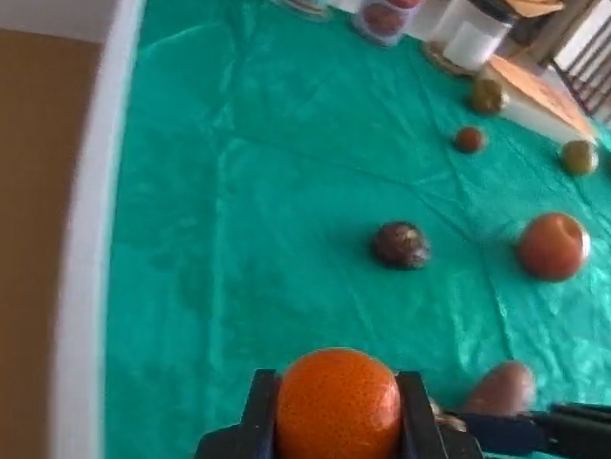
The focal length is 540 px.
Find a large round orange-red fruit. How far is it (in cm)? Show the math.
Pixel: (338, 401)
Opposite edges: (276, 428), (400, 428)
Span in the image = 400 - 276 = 124 px
Physical span ≈ 2.4 cm
Distance from the camera = focal length * physical span / span in the image = 540 * 2.4 / 124 = 10.5 cm
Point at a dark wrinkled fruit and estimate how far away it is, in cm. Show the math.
Pixel: (395, 243)
Opposite edges: (372, 241), (429, 248)
Span in the image = sqrt((429 - 372)^2 + (248 - 241)^2) = 57 px
Physical span ≈ 4.5 cm
Distance from the camera = focal length * physical span / span in the image = 540 * 4.5 / 57 = 42.6 cm
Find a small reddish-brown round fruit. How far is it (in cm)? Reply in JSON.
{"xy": [556, 243], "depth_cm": 45.5}
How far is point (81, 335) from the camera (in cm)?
17.0
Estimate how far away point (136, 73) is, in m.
0.410
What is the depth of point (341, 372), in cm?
10.2
